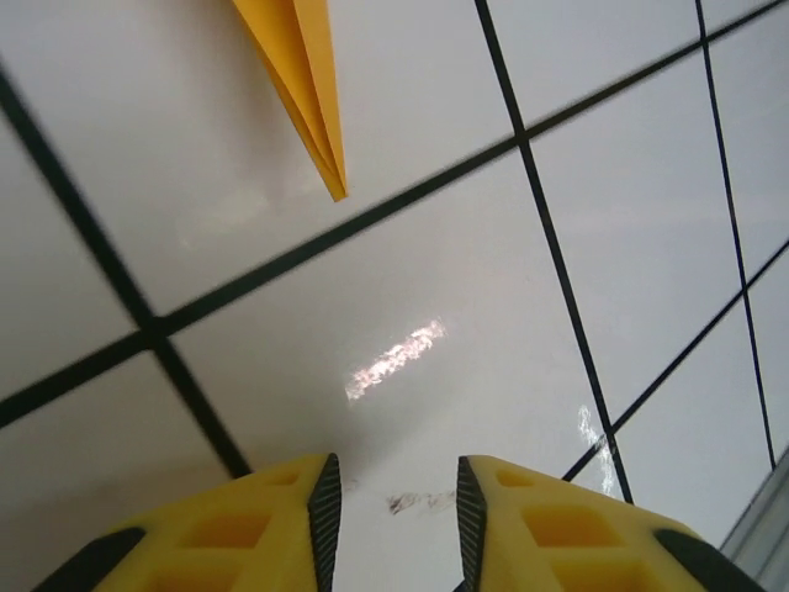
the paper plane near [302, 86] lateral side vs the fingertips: left
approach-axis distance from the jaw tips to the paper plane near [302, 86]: 0.6 inches
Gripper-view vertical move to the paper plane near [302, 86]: up
